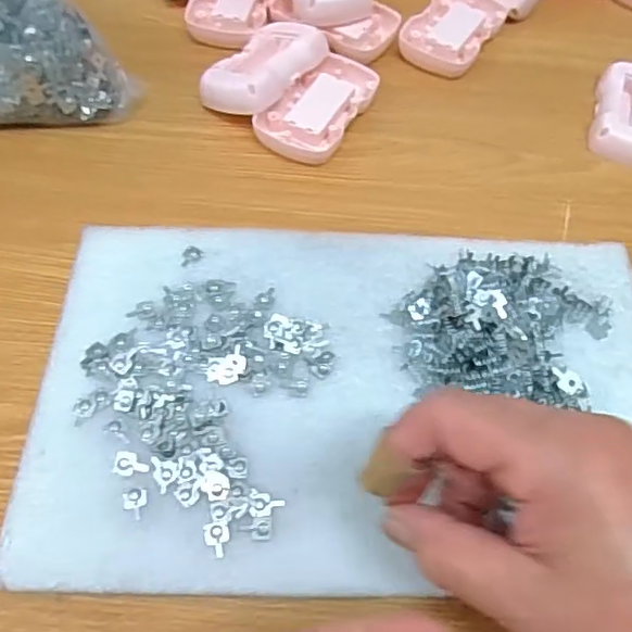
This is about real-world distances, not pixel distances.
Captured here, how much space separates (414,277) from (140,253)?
0.149 meters

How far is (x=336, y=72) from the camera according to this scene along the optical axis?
42.3 centimetres

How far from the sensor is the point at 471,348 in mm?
305

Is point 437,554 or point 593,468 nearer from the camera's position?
point 593,468

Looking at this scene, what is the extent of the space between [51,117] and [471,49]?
29.0 cm

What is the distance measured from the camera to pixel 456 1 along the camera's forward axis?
473 mm

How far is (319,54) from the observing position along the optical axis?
0.420 metres

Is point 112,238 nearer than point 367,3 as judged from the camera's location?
Yes

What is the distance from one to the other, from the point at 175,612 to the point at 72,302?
159 millimetres

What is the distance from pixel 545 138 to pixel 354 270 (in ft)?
0.588

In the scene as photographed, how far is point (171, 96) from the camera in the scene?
42.1 centimetres

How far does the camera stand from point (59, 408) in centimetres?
29.1

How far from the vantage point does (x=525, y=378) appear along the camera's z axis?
0.969ft

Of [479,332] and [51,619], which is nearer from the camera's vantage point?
[51,619]

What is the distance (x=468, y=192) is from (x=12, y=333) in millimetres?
272

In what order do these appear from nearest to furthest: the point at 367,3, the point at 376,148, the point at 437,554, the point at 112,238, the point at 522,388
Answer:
the point at 437,554 → the point at 522,388 → the point at 112,238 → the point at 376,148 → the point at 367,3

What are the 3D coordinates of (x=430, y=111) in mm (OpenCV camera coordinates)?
(77, -137, 422)

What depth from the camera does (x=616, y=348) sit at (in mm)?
332

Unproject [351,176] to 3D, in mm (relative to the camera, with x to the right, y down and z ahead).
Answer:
(22, -87, 391)

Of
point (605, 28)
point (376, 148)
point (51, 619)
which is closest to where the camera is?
point (51, 619)

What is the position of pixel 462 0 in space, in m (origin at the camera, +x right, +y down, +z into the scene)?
(0.110, -0.237, 0.474)

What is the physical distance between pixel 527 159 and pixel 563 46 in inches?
5.25

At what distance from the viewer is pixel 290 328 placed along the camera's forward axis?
32.0 cm
